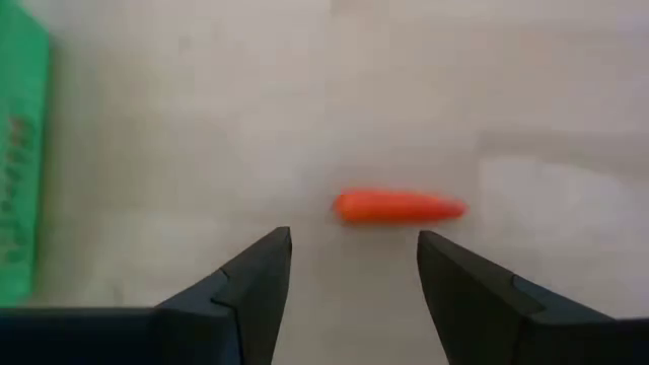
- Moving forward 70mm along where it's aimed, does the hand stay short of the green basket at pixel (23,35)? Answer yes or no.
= no
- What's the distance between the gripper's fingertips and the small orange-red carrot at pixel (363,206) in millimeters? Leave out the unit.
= 32
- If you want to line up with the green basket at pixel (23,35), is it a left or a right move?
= left
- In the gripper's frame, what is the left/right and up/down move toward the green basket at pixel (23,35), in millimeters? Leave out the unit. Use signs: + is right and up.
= [-136, 66]
